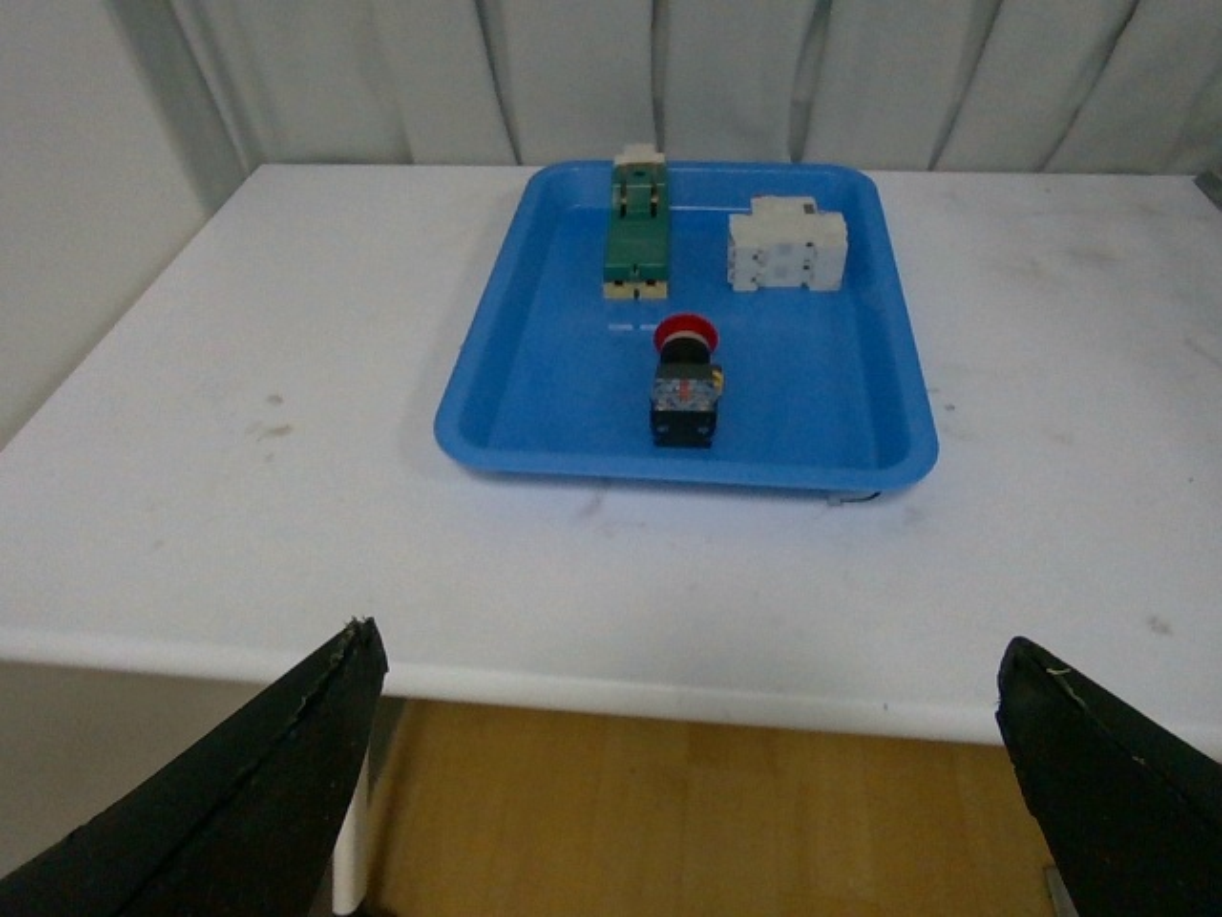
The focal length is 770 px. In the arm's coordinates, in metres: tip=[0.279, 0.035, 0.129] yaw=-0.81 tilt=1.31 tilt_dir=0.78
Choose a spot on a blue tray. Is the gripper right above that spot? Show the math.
Blue tray: at (537, 383)
Spot straight below the gripper: below the picture
Offset right in the picture ≈ -0.064 m
Offset up in the picture ≈ 0.315 m
Picture right, in the arm's axes = (cos(yaw), sin(yaw)) = (cos(-0.81), sin(-0.81)) = (0.689, -0.724)
Picture up, in the arm's axes = (-sin(yaw), cos(yaw)) = (0.724, 0.689)
Move = offset right · picture right + offset up · picture up = -0.064 · (0.689, -0.724) + 0.315 · (0.724, 0.689) = (0.184, 0.263) m
Goal = tip + move = (0.279, 0.035) + (0.184, 0.263) = (0.463, 0.298) m
Distance to move = √(0.184² + 0.263²) = 0.321 m
Lined up (within 0.02 m)? 0.321 ≥ 0.02, so no
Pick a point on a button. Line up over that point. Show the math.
Button: at (686, 379)
Spot straight below the gripper: below the picture
Offset right in the picture ≈ 0.025 m
Offset up in the picture ≈ 0.277 m
Picture right, in the arm's axes = (cos(yaw), sin(yaw)) = (cos(-0.81), sin(-0.81)) = (0.689, -0.724)
Picture up, in the arm's axes = (-sin(yaw), cos(yaw)) = (0.724, 0.689)
Move = offset right · picture right + offset up · picture up = 0.025 · (0.689, -0.724) + 0.277 · (0.724, 0.689) = (0.218, 0.173) m
Goal = tip + move = (0.279, 0.035) + (0.218, 0.173) = (0.497, 0.208) m
Distance to move = √(0.218² + 0.173²) = 0.278 m
Lined up before the move (within 0.02 m)? 0.278 ≥ 0.02, so no
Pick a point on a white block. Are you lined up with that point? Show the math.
White block: at (787, 251)
Spot straight below the gripper: below the picture
Offset right in the picture ≈ 0.099 m
Offset up in the picture ≈ 0.401 m
Picture right, in the arm's axes = (cos(yaw), sin(yaw)) = (cos(-0.81), sin(-0.81)) = (0.689, -0.724)
Picture up, in the arm's axes = (-sin(yaw), cos(yaw)) = (0.724, 0.689)
Move = offset right · picture right + offset up · picture up = 0.099 · (0.689, -0.724) + 0.401 · (0.724, 0.689) = (0.359, 0.205) m
Goal = tip + move = (0.279, 0.035) + (0.359, 0.205) = (0.638, 0.240) m
Distance to move = √(0.359² + 0.205²) = 0.413 m
Lined up (within 0.02 m)? 0.413 ≥ 0.02, so no
